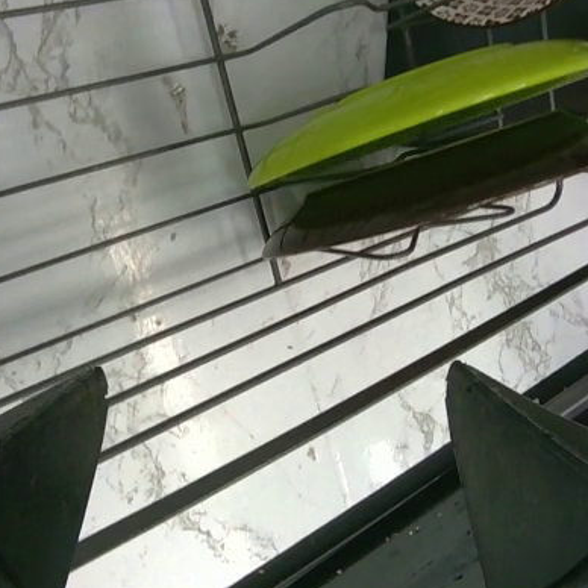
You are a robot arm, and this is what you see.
[request] Which vertical edge of the picture, left or right, is furthest from the dish near (x=429, y=188)?
[reply] left
[request] If the lime-green plate near (x=446, y=93) were slid sideways to the nearer side edge of the photo, which edge would it reach, left or right?
[reply] right
